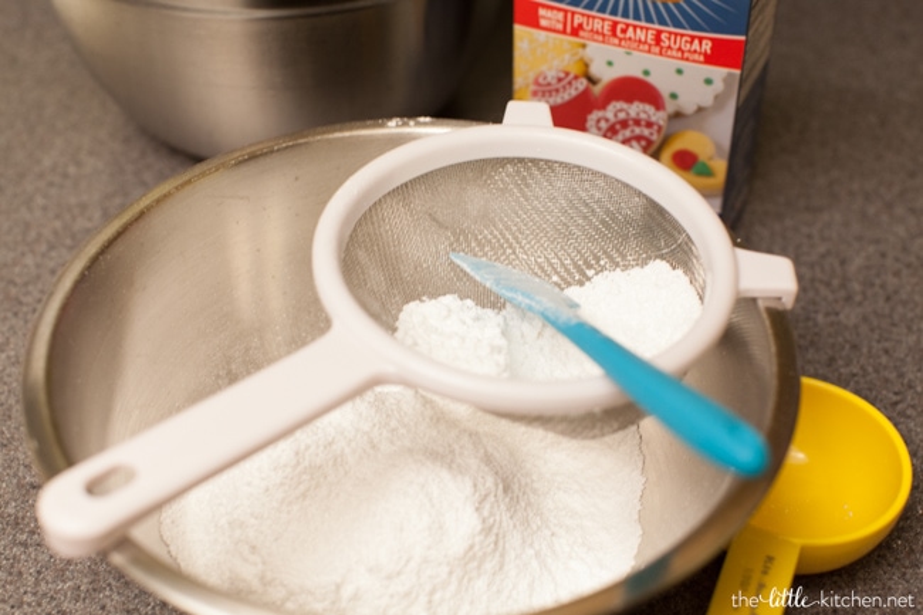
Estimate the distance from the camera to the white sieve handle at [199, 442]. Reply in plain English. Depth: 20.0 inches.
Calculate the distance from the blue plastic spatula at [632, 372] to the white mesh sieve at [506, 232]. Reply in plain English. They're about 5.9 inches apart.
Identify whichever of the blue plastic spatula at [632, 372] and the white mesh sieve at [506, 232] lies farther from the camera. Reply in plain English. That would be the white mesh sieve.
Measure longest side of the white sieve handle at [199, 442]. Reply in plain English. I make the white sieve handle at [199, 442] about 4.8 inches.
